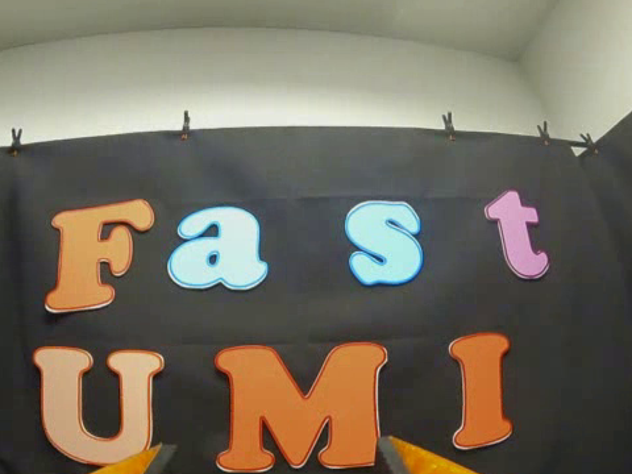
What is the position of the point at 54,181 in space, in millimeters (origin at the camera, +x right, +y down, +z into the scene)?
(-687, -178, 943)

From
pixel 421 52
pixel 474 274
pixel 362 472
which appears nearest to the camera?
pixel 362 472

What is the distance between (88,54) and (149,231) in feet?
6.316

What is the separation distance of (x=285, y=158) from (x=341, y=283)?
0.414 meters

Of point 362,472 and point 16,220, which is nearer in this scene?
point 362,472

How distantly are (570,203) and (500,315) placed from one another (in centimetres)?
52.2

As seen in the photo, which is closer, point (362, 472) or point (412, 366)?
point (362, 472)

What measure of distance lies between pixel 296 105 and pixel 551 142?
1301 mm

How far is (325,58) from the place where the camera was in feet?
7.515

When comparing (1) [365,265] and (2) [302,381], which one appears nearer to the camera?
(2) [302,381]

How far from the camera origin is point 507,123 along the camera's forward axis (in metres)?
2.278

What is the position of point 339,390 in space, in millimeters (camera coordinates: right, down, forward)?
(50, 331, 748)

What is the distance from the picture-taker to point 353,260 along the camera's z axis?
90.4 centimetres

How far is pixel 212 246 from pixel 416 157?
0.618 meters

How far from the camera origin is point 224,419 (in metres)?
0.700

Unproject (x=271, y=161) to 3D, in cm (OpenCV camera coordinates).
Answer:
(-11.0, -22.2, 105.4)

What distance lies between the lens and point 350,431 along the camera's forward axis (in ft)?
2.325

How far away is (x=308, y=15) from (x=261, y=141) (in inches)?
69.18

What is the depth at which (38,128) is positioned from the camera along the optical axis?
173.0 centimetres

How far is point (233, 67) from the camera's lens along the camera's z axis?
2.146 metres

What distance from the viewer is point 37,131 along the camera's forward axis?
172.2cm

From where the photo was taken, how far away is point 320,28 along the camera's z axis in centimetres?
240.7

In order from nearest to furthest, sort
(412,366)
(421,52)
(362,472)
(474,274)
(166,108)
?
1. (362,472)
2. (412,366)
3. (474,274)
4. (166,108)
5. (421,52)
